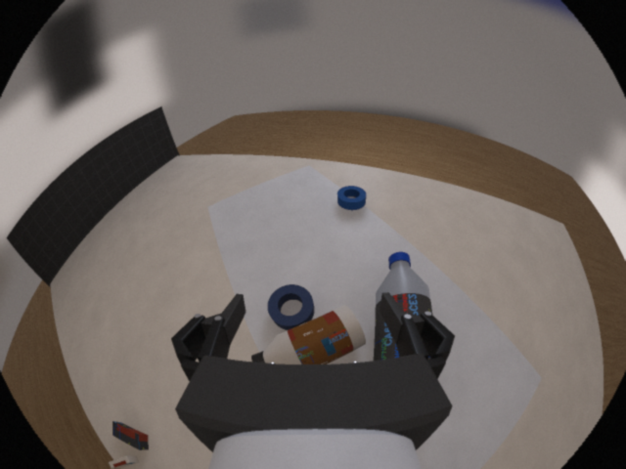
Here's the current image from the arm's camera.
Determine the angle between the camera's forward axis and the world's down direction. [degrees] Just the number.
45
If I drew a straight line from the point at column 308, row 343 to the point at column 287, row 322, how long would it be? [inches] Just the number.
2.2
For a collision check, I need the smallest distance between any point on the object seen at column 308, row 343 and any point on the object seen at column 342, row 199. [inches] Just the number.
8.3
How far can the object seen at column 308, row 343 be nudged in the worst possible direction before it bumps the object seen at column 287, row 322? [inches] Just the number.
0.3
